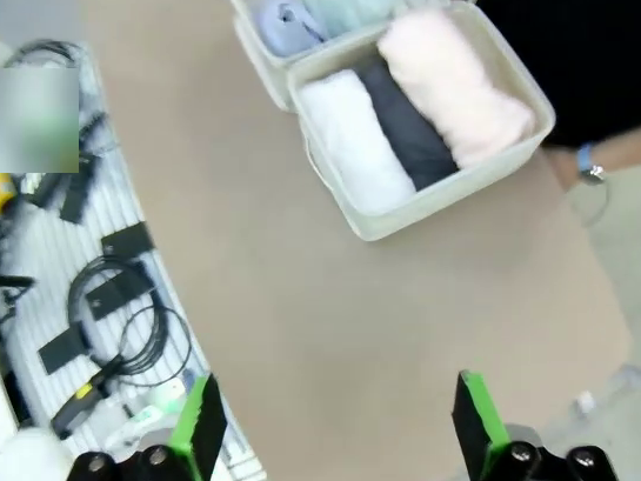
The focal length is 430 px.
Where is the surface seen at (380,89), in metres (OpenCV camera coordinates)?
(0.078, -0.201, 0.543)

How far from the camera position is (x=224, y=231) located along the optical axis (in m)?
0.620

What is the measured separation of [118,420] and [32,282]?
0.318m

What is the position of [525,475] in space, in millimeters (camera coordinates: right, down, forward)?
(45, 52, 77)

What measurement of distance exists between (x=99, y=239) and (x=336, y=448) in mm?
608

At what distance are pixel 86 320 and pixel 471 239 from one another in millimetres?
732

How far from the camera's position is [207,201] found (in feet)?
2.063

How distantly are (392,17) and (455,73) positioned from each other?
0.121m

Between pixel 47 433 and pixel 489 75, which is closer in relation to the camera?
pixel 47 433

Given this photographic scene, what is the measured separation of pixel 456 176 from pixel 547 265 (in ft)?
0.791

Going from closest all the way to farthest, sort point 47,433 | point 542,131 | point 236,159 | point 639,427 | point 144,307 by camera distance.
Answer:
point 47,433
point 542,131
point 236,159
point 144,307
point 639,427

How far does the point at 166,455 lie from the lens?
0.306 feet

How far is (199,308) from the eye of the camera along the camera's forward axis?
0.608 meters

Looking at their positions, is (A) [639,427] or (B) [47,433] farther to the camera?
(A) [639,427]

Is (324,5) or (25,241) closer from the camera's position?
(324,5)

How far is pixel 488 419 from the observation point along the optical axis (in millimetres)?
100

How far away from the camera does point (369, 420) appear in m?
0.564

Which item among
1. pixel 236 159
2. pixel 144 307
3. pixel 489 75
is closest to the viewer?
pixel 489 75

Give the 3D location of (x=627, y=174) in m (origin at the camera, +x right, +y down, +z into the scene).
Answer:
(1.287, -0.294, 1.458)

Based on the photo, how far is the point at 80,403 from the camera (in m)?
0.708

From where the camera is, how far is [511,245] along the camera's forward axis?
579mm

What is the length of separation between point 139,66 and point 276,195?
14.29 inches

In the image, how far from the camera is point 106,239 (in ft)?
2.549
